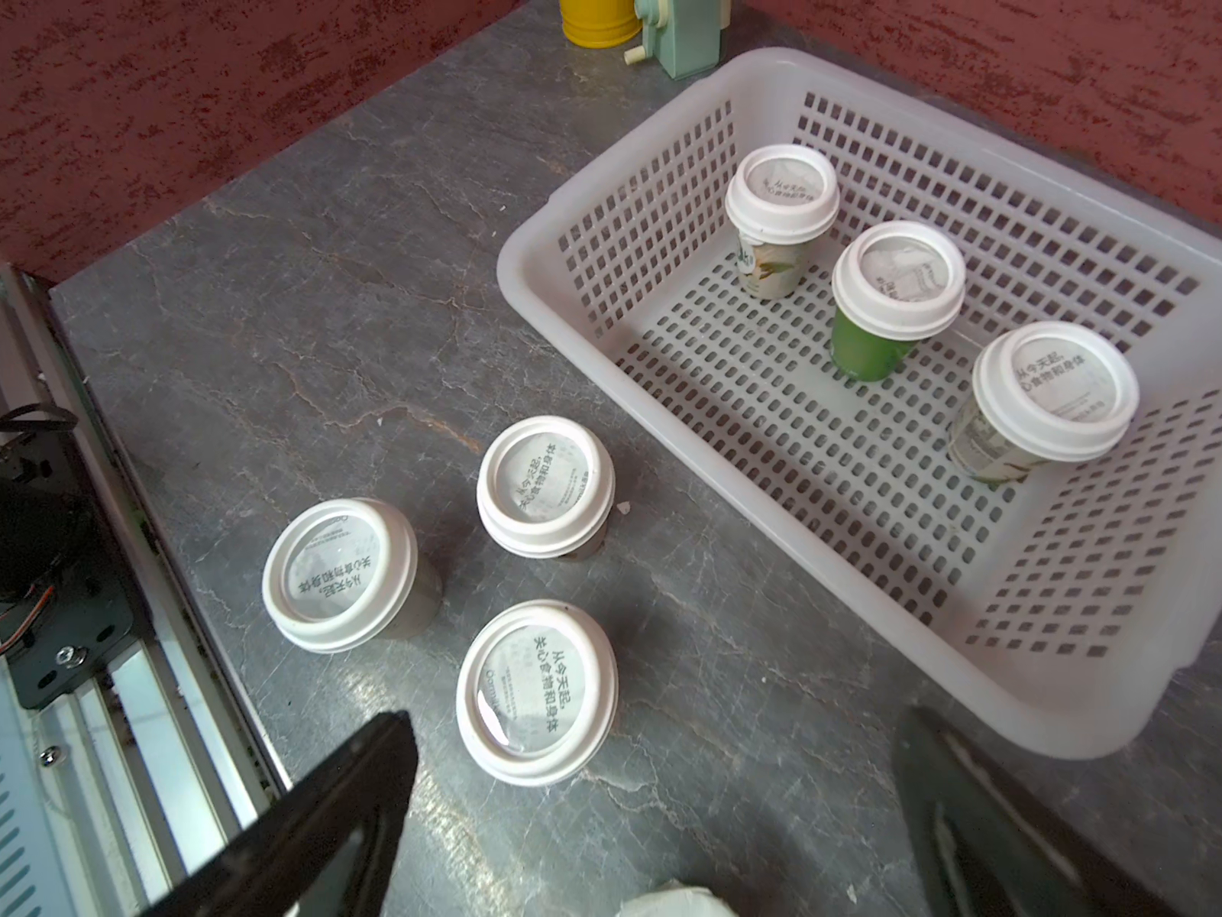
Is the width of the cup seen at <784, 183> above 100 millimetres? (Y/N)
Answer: N
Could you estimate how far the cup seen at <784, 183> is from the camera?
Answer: approximately 339 millimetres
